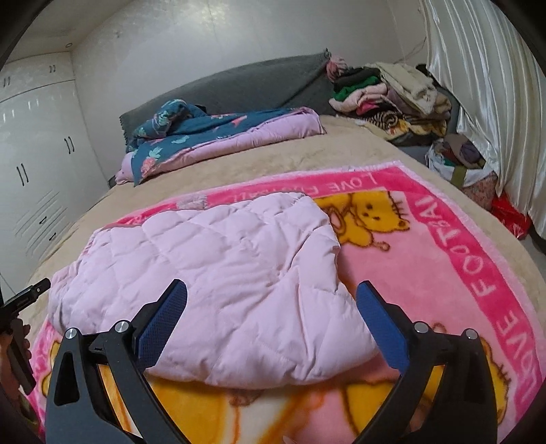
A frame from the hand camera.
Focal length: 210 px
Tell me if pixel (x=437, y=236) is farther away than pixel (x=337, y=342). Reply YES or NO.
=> YES.
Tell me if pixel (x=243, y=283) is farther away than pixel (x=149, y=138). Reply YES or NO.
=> NO.
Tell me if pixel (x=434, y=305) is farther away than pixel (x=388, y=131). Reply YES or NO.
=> NO.
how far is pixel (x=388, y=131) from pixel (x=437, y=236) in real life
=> I'd say 120.5 centimetres.
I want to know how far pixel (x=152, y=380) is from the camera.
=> I'd say 17.6 centimetres.
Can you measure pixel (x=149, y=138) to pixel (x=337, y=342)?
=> I'd say 159.5 centimetres.
